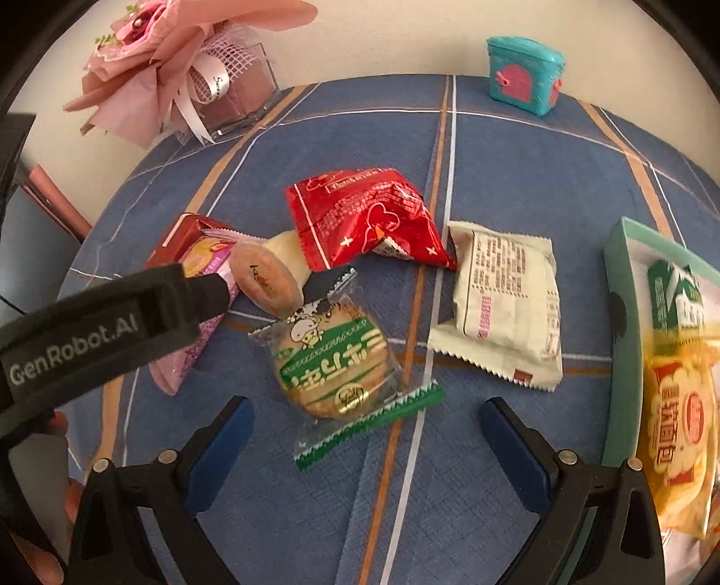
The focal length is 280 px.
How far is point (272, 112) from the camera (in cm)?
28.7
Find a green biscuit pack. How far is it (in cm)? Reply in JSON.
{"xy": [335, 355], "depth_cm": 11.3}
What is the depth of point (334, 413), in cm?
10.4
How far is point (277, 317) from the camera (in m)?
0.148
